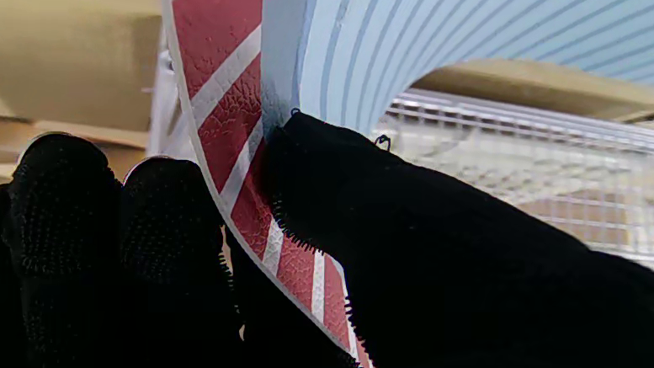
which farther pixel x=455, y=145 or pixel x=55, y=115: pixel x=55, y=115
viewer distance to pixel x=265, y=151 (millimeters): 105
camera proximity pixel x=147, y=96 vs pixel x=210, y=85: pixel x=210, y=85
pixel x=210, y=85 ↔ pixel x=455, y=145 distance (millimeters): 238
pixel x=579, y=182 to pixel x=147, y=96 dist (millimeters): 343
pixel x=579, y=182 depth value (millimeters): 389
pixel x=555, y=185 distance from viewpoint (millimeters): 395
